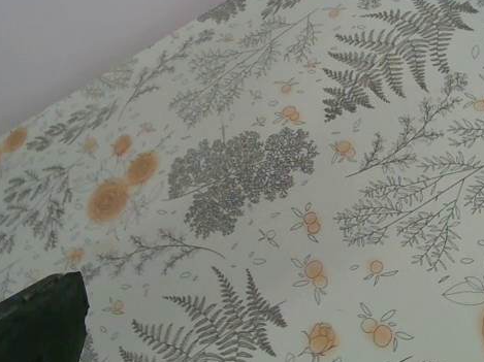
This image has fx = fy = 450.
How should I move, left or right, to get my gripper in line with the floral-patterned table cover at (x=412, y=128)? right
Would a 0.5 meters advance of the TCP along its approach vector fall short of the floral-patterned table cover at (x=412, y=128)? no
